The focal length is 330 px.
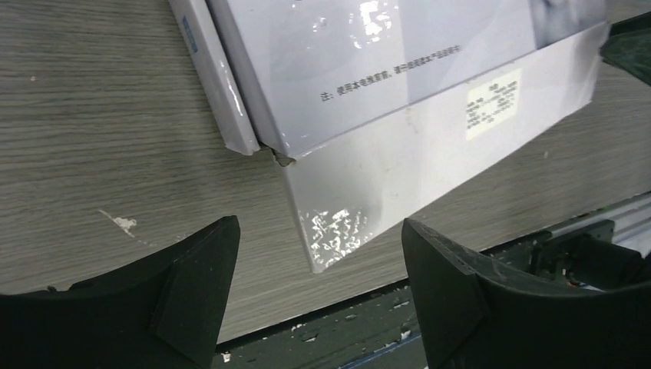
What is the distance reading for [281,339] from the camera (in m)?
0.257

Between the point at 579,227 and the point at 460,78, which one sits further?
the point at 579,227

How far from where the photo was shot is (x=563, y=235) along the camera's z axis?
0.433 m

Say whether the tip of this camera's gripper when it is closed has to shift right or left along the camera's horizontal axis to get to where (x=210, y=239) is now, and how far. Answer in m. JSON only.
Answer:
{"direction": "left", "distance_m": 0.037}

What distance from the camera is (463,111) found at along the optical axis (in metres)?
0.176

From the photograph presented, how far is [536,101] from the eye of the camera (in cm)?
21.3

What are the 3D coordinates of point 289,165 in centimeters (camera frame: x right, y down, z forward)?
(-1.4, -0.8, 13.0)

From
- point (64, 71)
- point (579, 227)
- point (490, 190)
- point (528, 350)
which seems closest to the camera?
point (528, 350)

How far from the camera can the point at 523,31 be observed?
0.190 m

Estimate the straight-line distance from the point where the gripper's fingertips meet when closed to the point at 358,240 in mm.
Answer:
24

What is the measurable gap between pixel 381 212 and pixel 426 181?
3.2cm

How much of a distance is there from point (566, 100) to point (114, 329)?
288mm

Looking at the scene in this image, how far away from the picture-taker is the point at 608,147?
0.457 metres

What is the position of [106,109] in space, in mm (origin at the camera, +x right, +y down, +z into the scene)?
(-114, -40, 171)

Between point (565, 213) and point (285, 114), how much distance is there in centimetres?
46.0

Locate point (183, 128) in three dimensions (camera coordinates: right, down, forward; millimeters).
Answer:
(-82, -33, 192)

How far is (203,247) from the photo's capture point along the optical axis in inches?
4.21

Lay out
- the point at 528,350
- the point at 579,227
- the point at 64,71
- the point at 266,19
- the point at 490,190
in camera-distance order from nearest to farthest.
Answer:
the point at 528,350
the point at 266,19
the point at 64,71
the point at 490,190
the point at 579,227

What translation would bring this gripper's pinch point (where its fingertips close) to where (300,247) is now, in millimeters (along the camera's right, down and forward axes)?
(-15, 28, 99)

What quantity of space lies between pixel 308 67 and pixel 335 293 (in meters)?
0.198

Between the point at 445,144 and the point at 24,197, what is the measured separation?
216mm

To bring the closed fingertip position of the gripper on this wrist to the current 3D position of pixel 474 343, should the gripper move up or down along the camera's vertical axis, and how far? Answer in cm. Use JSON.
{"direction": "down", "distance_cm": 2.0}

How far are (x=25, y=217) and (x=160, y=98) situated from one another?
0.089m

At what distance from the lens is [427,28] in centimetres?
15.6

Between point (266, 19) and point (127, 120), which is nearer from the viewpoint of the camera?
point (266, 19)

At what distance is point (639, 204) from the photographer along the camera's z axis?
553 mm

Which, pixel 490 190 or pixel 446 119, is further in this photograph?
pixel 490 190
